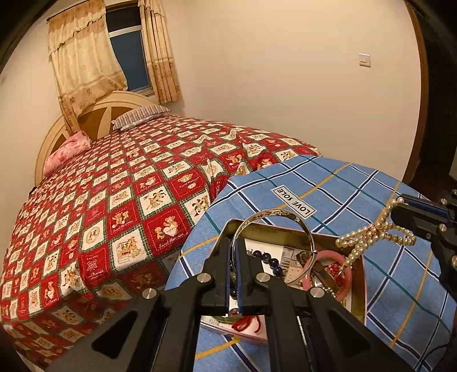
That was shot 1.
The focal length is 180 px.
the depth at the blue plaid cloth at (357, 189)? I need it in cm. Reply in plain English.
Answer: About 32.9 cm from the camera.
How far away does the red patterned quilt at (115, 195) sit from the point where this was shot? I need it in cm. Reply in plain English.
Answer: Close to 44.4 cm.
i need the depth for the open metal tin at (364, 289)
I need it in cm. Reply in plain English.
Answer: Maybe 14.0 cm.
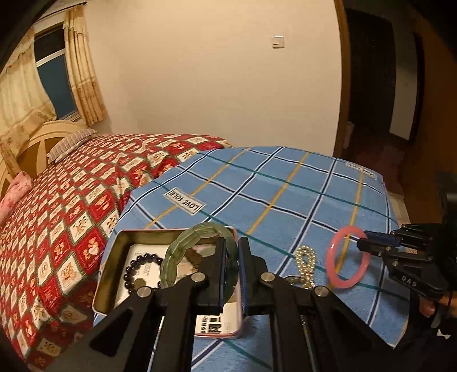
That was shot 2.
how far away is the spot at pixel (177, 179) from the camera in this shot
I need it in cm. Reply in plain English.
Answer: Roughly 41.6 cm.
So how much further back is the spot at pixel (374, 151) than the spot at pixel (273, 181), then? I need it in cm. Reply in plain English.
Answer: 119.1 cm more distance.
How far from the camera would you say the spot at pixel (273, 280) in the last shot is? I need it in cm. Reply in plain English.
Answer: Roughly 7.8 cm.
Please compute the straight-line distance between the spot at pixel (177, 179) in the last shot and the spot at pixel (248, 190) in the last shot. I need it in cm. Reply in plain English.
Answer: I'd say 17.7 cm.
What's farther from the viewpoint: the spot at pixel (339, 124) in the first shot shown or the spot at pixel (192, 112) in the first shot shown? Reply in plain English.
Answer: The spot at pixel (192, 112) in the first shot shown, I'd say.
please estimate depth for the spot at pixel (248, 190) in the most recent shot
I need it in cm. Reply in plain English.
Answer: Roughly 36.6 cm.
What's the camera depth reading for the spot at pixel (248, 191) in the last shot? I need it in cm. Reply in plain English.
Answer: It's about 36.4 cm away.
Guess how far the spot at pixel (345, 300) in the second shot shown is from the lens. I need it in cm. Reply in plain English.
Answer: Depth: 17.0 cm.
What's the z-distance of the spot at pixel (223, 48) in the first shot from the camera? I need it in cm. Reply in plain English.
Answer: I'd say 148.6 cm.
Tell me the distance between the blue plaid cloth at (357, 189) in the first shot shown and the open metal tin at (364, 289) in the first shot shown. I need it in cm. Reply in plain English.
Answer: roughly 26.5 cm
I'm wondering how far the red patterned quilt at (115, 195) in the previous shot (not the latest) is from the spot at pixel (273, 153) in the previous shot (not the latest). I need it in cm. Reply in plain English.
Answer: The distance is about 50.3 cm.
